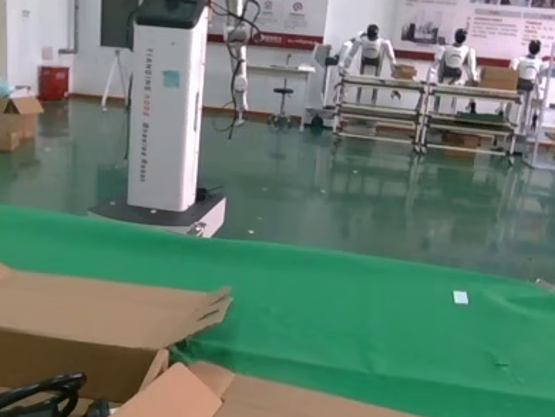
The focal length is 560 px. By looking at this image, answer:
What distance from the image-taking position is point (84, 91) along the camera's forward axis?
7029mm

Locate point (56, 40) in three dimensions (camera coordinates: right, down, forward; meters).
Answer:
(-2.763, -2.096, 6.815)

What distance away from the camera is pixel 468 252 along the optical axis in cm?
330.0

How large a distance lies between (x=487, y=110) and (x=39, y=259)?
598.0 cm

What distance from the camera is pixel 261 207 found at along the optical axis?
3.747 metres

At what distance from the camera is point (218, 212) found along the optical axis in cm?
286.0

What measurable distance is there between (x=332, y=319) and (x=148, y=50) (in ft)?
6.849

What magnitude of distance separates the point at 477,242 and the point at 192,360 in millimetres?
3254

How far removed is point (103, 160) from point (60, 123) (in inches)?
61.92

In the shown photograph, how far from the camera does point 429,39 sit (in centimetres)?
634.6

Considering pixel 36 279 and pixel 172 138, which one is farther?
pixel 172 138

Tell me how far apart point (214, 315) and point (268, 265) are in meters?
0.231

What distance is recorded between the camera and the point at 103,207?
2.578m

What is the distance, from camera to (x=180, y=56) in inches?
96.04

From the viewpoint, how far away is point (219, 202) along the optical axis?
9.390 ft

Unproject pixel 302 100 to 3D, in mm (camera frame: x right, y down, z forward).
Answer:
(287, -1280, 6624)

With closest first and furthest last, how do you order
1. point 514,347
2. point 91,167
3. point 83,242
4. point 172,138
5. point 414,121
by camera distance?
1. point 514,347
2. point 83,242
3. point 172,138
4. point 91,167
5. point 414,121

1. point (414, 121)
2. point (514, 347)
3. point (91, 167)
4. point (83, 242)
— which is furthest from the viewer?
point (414, 121)

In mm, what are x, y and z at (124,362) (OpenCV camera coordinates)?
(-122, 122, 438)

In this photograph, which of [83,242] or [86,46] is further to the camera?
[86,46]

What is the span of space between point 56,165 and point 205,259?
3.930 m

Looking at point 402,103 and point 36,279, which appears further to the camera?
point 402,103

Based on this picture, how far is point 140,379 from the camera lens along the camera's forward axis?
0.439m
